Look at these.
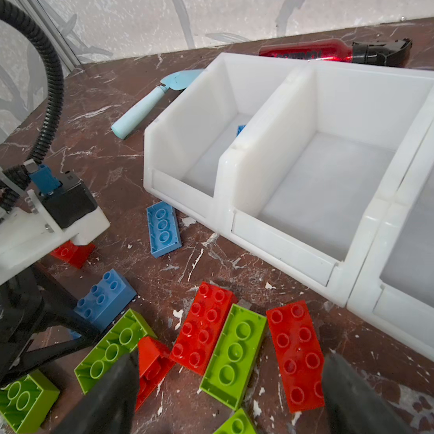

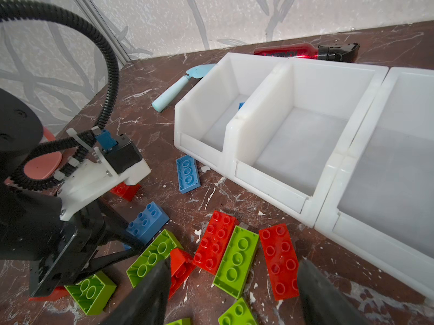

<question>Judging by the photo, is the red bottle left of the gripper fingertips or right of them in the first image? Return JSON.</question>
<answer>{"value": "right"}</answer>
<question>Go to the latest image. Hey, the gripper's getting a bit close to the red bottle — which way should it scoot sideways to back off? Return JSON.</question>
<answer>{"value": "left"}</answer>
